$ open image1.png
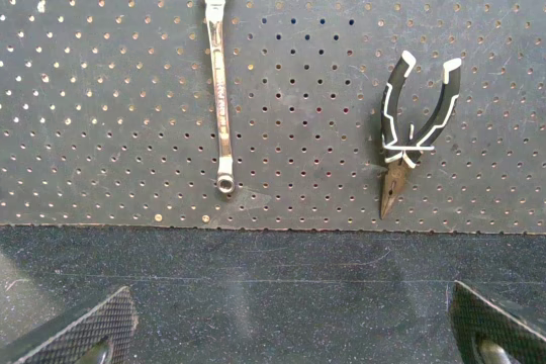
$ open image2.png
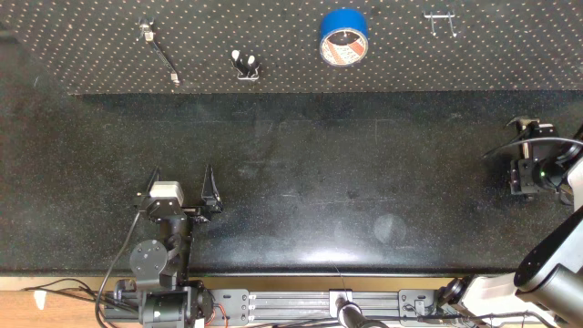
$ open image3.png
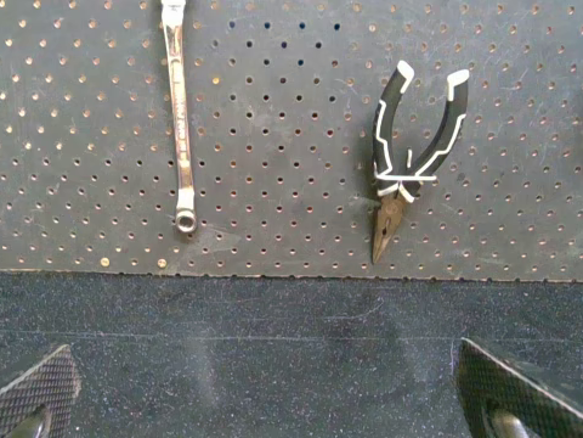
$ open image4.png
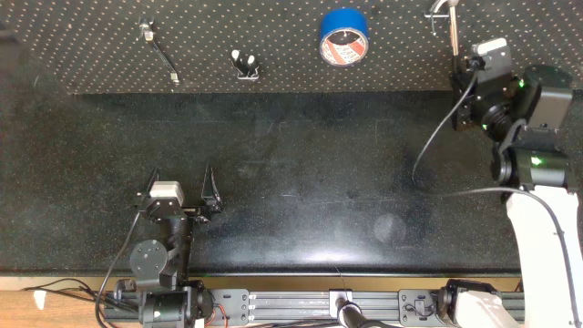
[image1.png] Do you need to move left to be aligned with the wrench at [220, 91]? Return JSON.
{"answer": true}
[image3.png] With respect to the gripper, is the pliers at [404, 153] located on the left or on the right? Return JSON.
{"answer": "right"}
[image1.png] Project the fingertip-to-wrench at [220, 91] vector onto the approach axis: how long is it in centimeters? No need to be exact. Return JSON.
{"answer_cm": 24}
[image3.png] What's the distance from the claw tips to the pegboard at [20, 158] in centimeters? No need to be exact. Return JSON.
{"answer_cm": 32}
